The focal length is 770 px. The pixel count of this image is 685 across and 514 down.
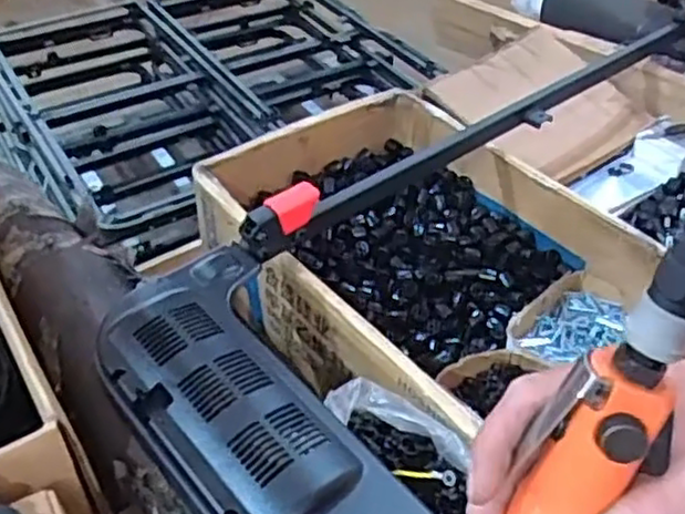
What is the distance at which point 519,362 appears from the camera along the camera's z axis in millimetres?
840

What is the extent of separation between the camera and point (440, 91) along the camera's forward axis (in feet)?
3.74

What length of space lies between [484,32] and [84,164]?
3.672ft

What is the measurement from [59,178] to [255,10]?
1257 mm

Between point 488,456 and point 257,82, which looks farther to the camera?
point 257,82

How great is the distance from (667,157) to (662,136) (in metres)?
0.03

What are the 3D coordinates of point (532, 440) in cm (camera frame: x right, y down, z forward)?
(8.2, 7.8, 33.6)

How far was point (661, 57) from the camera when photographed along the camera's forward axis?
3.927 feet

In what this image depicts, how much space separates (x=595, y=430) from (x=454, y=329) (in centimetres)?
60.9

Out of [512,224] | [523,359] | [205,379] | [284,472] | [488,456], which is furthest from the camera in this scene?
[512,224]

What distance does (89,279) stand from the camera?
0.79m

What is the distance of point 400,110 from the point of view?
1.08 m

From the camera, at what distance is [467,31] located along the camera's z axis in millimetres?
1387

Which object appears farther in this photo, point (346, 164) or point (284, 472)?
point (346, 164)

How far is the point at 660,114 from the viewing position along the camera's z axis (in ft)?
3.74

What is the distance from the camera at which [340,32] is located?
2390 millimetres

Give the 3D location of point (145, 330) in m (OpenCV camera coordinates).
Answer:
(-0.165, 0.060, 0.664)

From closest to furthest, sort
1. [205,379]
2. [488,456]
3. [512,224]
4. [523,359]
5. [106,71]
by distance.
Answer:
[488,456] → [205,379] → [523,359] → [512,224] → [106,71]

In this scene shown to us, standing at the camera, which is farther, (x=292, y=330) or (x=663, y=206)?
(x=663, y=206)

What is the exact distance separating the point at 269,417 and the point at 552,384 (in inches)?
11.72

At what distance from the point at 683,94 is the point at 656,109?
1.71 inches

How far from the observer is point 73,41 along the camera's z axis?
2.49 metres

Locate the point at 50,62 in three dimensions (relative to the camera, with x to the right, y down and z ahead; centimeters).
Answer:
(-92.1, -61.6, 243.2)
